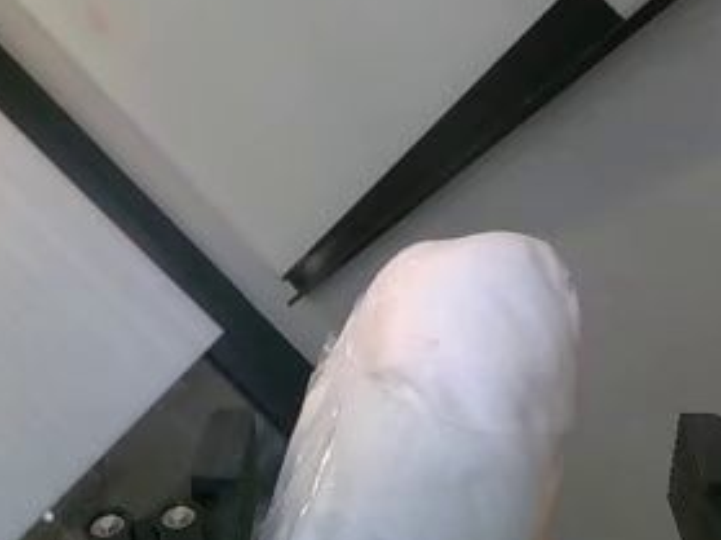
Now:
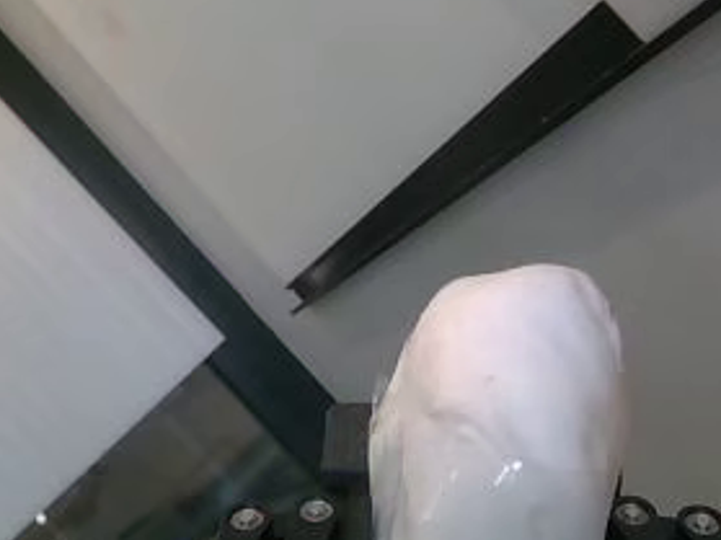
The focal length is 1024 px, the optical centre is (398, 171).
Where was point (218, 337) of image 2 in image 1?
[216, 330]
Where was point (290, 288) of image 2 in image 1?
[286, 278]
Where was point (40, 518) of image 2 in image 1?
[47, 516]
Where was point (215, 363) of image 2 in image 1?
[215, 356]
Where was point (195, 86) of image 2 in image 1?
[182, 80]
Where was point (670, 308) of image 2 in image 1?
[663, 286]
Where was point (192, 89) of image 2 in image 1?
[179, 83]
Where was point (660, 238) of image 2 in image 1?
[649, 216]
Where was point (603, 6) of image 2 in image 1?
out of view
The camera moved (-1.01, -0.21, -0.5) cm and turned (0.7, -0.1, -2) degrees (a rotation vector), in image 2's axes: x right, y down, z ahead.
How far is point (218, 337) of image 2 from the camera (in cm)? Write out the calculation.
Same point in image 1: (216, 330)
Lens distortion: small
Without the rotation = (216, 330) rotated by (-0.7, 0.1, 2) degrees = (212, 336)
Shift in x = 212 - 218 = -6 px, too small to triangulate
Depth ≈ 237.3 cm
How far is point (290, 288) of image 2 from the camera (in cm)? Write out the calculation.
Same point in image 1: (286, 278)
Lens distortion: small
Without the rotation = (286, 278) rotated by (-0.7, 0.1, 2) degrees = (284, 287)
Shift in x = 284 - 290 = -6 px, too small to triangulate
Depth ≈ 200.2 cm
